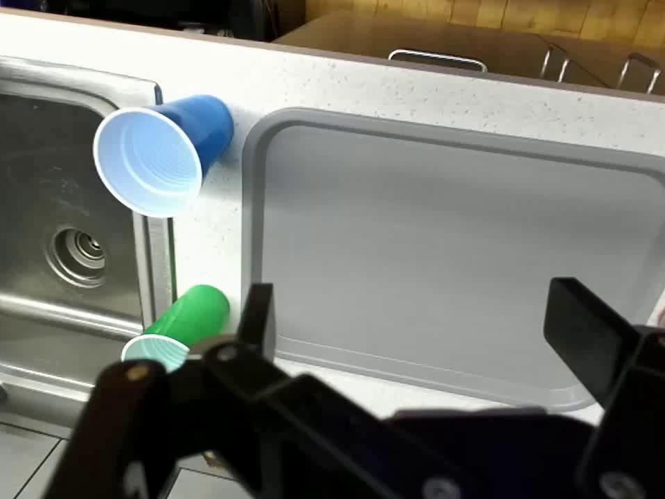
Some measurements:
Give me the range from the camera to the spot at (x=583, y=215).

0.480 m

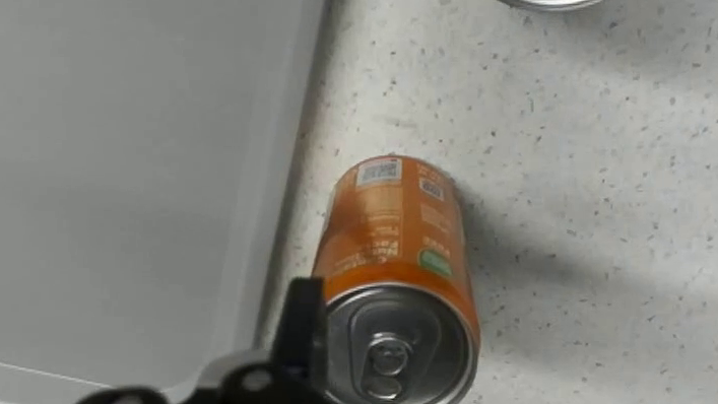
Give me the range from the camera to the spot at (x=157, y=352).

0.351 m

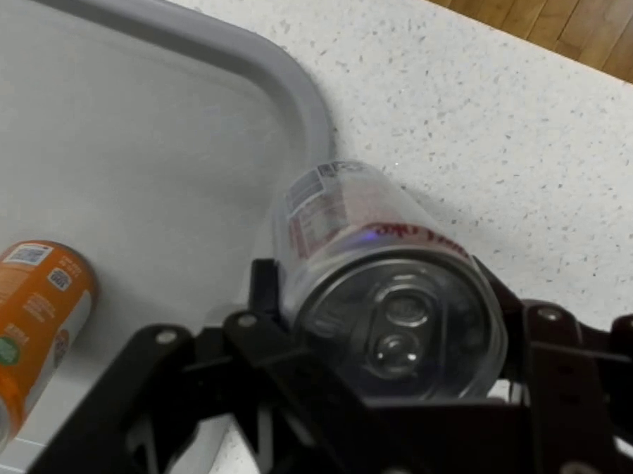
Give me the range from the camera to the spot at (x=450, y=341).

0.139 m

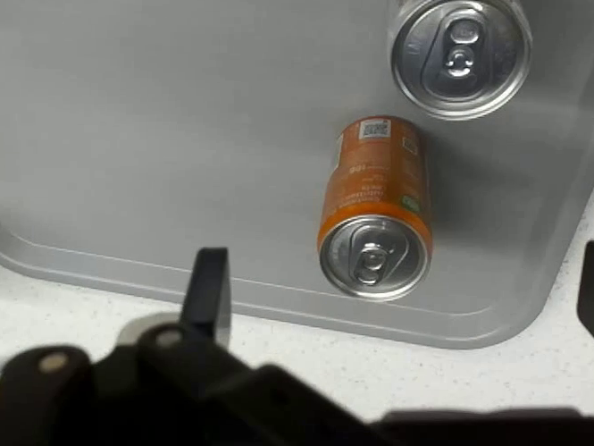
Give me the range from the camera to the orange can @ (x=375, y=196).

0.315 m

